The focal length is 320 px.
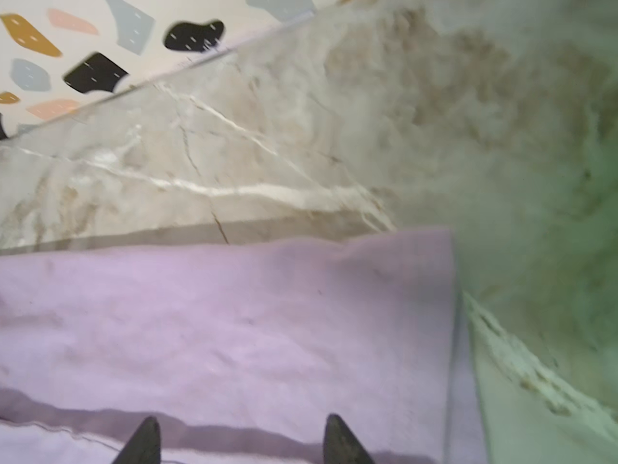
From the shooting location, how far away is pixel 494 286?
15.5cm

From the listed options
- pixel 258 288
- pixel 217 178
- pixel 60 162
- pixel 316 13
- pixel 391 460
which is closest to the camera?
pixel 391 460

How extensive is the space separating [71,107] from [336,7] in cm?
25.3

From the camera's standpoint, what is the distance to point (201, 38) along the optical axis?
23.6 cm

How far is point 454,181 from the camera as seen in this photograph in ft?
0.555

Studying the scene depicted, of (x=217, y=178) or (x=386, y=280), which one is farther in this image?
(x=217, y=178)

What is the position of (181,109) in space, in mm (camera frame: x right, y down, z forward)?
(-92, -82, 222)

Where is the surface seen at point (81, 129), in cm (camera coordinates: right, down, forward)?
(-19.3, -8.2, 24.6)

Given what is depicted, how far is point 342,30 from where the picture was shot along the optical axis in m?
0.203

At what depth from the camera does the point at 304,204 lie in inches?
7.24

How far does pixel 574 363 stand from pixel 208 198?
0.185 meters

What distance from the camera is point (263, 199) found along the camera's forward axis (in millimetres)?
190

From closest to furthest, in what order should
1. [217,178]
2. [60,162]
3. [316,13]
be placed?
[217,178] < [316,13] < [60,162]

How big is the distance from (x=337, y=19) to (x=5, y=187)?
12.45 inches

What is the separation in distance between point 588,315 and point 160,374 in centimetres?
20.3

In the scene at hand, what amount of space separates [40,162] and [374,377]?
311 mm

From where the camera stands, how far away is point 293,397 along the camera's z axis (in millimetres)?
161

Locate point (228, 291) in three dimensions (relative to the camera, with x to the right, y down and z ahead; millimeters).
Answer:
(-48, 32, 182)

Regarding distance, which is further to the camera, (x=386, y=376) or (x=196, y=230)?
(x=196, y=230)

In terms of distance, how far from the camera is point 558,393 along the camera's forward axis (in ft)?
0.466

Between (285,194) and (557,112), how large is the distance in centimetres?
12.3

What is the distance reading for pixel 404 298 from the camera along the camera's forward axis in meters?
0.161
